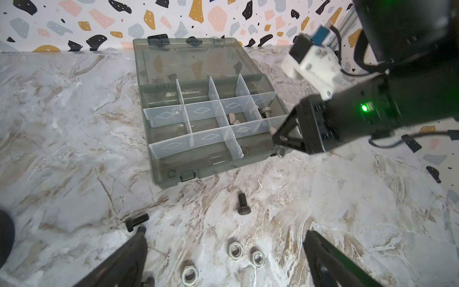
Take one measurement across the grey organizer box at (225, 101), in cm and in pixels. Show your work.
Actual size ≈ 29.2 cm
Endpoints: (142, 114), (276, 94)
Apparent size = √((276 − 142)² + (114 − 94)²) = 135 px
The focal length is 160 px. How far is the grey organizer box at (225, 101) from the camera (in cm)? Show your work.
Depth = focal length × actual size / apparent size = 160 × 29.2 / 135 = 34.6 cm
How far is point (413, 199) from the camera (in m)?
0.390
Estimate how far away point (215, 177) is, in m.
0.319
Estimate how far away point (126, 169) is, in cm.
29.3
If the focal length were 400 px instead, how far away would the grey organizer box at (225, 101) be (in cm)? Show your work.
Depth = focal length × actual size / apparent size = 400 × 29.2 / 135 = 86.5 cm
